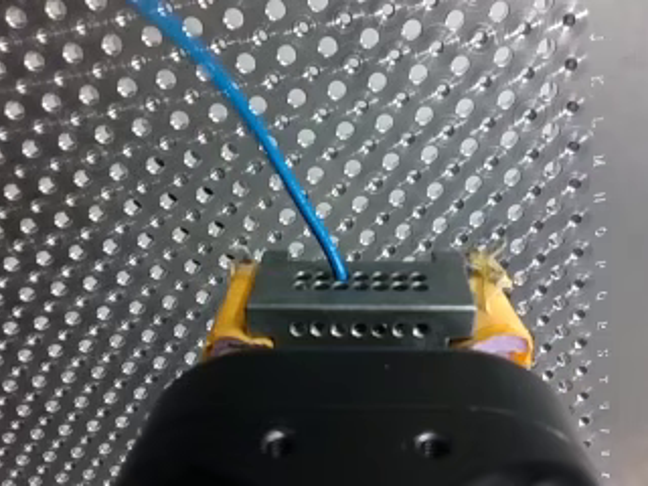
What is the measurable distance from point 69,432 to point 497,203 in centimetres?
30.9

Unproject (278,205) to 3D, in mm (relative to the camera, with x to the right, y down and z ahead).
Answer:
(-25, -20, 332)

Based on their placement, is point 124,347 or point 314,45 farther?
point 124,347

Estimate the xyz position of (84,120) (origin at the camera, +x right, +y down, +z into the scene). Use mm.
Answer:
(-120, -61, 317)

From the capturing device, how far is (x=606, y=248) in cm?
35.1

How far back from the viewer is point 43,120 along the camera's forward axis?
1.048 feet

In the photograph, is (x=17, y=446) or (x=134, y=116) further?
(x=17, y=446)

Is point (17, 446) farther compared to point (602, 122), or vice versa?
point (17, 446)

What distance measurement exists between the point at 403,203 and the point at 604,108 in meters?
0.117

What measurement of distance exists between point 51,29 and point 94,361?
0.192 meters

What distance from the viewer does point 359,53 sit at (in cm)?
29.9

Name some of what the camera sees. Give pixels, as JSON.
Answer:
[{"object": "black connector", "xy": [357, 296]}, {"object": "blue cable", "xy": [244, 112]}]

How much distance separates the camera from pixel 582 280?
360 mm

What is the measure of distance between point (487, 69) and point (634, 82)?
0.079m

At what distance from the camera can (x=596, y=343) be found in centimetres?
37.8

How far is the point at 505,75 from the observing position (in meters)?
0.307

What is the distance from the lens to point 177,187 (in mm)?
329

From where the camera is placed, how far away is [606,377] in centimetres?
38.9
